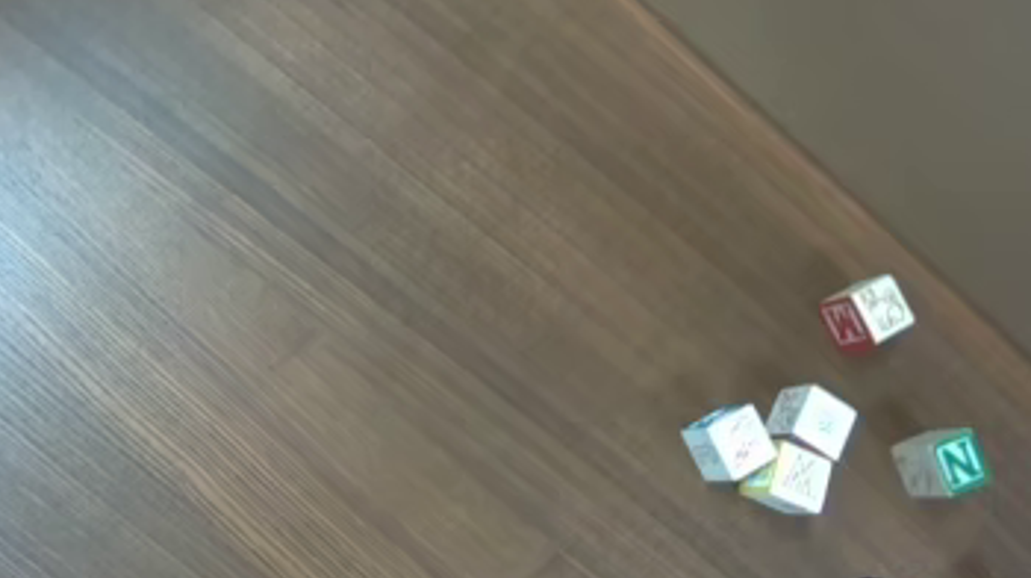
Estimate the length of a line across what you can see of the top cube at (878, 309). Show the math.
Physical span ≈ 4.2 cm
Edge pixels: (833, 332), (904, 297)
Apparent span = √((904 − 833)² + (332 − 297)²) = 79 px
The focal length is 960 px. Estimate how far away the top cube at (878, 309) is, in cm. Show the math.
Depth = focal length × physical span / apparent span = 960 × 4.2 / 79 = 51.0 cm
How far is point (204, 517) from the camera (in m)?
0.457
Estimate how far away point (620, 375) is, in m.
0.518
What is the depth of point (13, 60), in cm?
48.8
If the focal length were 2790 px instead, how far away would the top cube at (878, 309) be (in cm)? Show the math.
Depth = focal length × physical span / apparent span = 2790 × 4.2 / 79 = 148.3 cm
